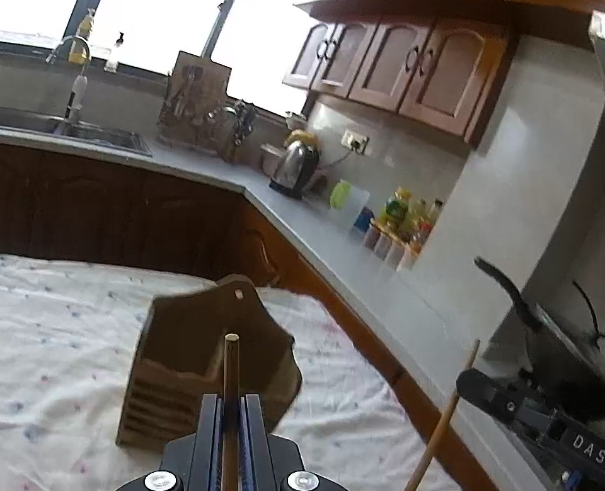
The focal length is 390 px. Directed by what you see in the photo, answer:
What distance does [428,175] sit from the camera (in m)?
1.470

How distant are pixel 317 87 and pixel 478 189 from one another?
943mm

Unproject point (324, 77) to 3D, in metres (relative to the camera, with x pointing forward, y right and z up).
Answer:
(1.648, 0.126, 0.764)

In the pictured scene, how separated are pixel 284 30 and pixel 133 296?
1.906 metres

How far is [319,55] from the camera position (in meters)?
1.701

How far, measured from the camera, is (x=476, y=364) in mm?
827

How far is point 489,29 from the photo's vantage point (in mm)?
972

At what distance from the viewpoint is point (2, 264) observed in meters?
0.453

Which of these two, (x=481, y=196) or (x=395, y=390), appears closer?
(x=395, y=390)

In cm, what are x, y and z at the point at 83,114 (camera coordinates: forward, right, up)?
(150.2, -95.5, 64.0)

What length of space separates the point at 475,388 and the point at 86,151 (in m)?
1.242

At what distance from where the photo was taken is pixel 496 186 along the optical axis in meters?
0.973

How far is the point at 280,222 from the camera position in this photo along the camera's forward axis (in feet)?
3.878

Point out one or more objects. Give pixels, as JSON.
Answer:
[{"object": "wooden holder", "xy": [210, 368]}]

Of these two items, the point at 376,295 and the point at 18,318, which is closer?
the point at 18,318

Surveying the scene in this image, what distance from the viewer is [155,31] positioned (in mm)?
1634

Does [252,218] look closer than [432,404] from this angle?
No

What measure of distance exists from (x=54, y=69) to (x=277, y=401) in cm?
174.7
